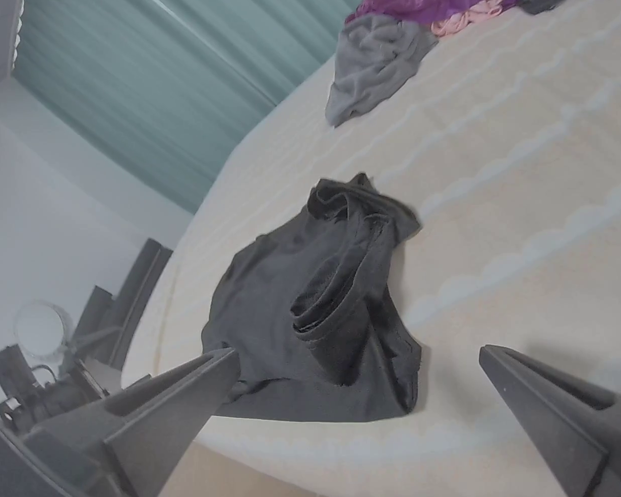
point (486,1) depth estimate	245 mm
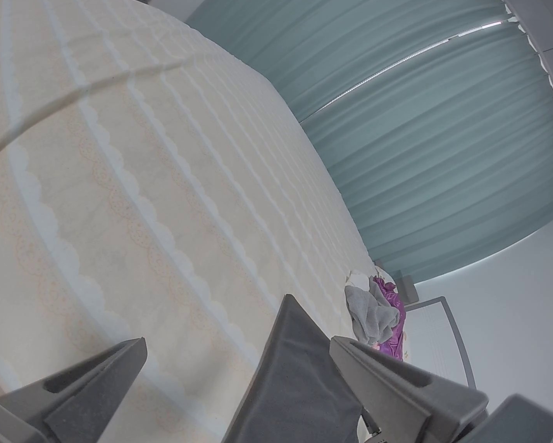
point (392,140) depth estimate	1380 mm
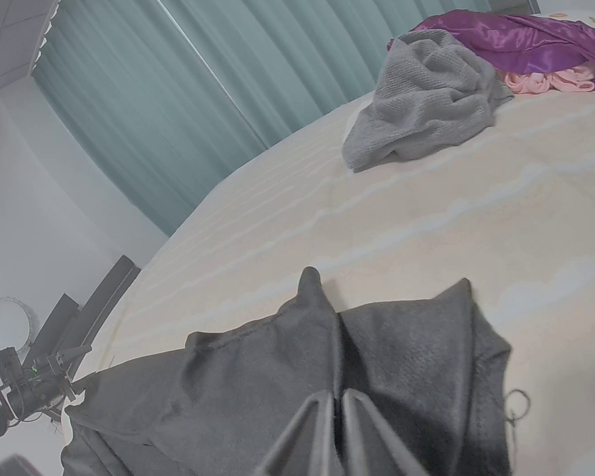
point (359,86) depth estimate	1214 mm
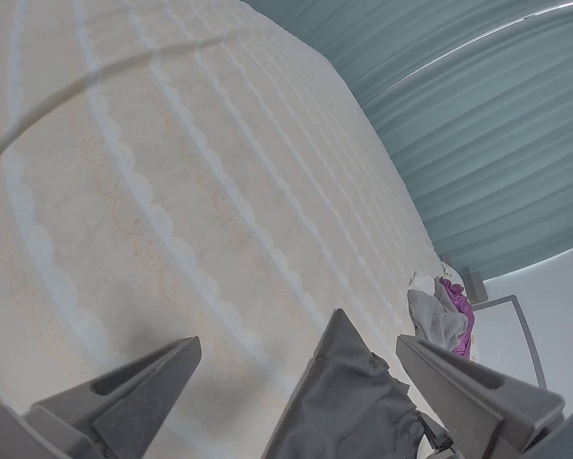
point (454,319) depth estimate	400 mm
